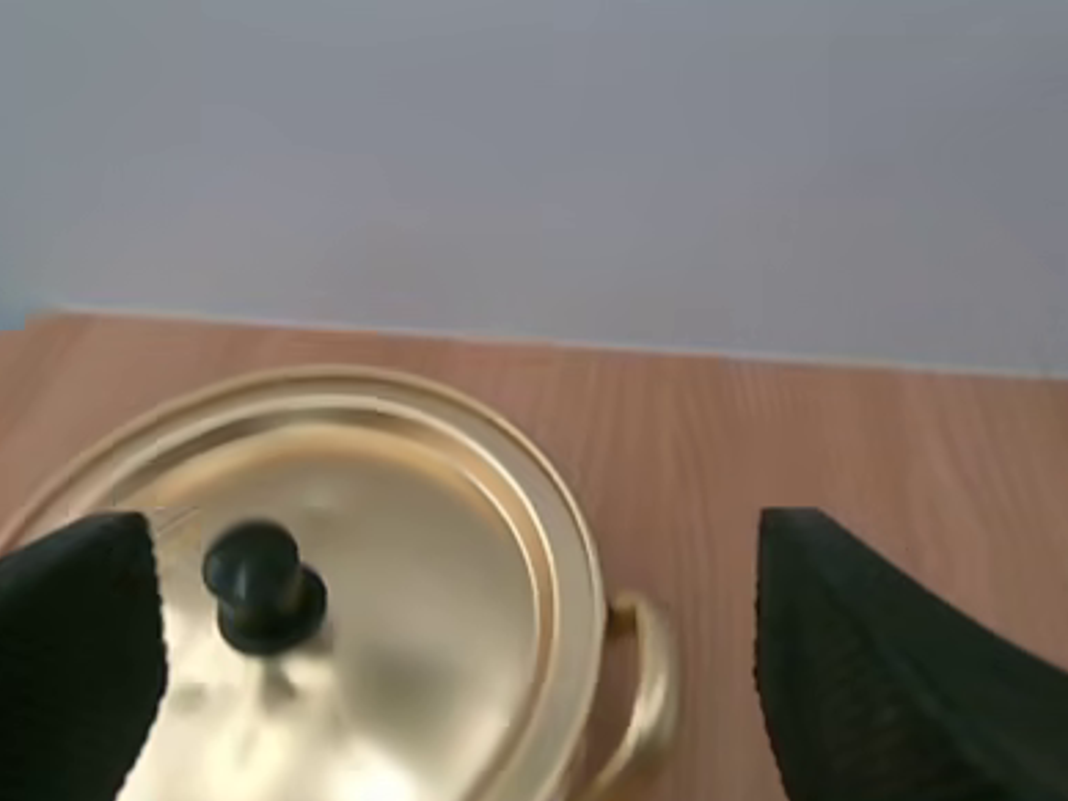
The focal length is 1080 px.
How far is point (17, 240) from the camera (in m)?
0.47
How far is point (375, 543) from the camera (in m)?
0.28
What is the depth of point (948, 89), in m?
0.37
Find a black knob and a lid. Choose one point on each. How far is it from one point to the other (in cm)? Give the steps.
Black knob: at (265, 584), depth ≈ 24.6 cm
Lid: at (403, 703), depth ≈ 25.1 cm
Offset across the image ≈ 4.3 cm
Depth offset = 25.1 − 24.6 = 0.5 cm
Distance = √(offset across the image² + depth offset²) = √(4.3² + 0.5²) = 4.3 cm
